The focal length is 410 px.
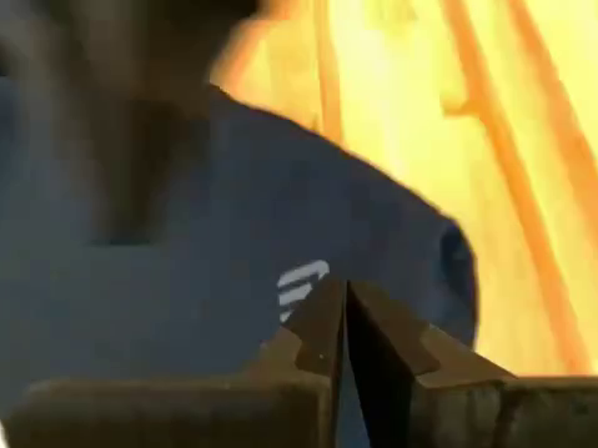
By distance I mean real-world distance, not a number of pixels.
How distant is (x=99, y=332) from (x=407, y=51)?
0.301 meters

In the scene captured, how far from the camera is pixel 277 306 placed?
0.754 feet

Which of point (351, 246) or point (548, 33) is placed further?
point (548, 33)

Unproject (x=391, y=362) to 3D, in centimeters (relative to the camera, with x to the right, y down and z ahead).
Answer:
(1.6, 2.4, 6.9)

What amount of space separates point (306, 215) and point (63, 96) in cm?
17.1

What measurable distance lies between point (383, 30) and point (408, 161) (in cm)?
13.0

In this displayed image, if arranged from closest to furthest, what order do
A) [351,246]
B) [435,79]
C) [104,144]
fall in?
[104,144] → [351,246] → [435,79]

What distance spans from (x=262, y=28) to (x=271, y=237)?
0.712 feet

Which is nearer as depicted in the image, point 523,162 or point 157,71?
point 157,71

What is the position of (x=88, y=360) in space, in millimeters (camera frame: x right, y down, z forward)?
(-122, 79, 237)

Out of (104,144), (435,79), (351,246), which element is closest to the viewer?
(104,144)

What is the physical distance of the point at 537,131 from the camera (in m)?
0.279

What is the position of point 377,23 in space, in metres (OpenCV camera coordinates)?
(0.067, -0.171, 0.343)

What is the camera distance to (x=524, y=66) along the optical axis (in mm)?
301

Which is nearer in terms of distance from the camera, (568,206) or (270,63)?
(568,206)

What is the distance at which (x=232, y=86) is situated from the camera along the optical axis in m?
0.341

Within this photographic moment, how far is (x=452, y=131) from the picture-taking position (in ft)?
0.950

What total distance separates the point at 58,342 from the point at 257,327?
12.3 centimetres

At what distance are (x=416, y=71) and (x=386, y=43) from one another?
0.040 meters

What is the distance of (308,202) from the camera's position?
0.250 metres

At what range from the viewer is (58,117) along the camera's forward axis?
0.285 feet

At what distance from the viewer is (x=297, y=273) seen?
0.771 feet

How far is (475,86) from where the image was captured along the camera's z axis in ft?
0.989
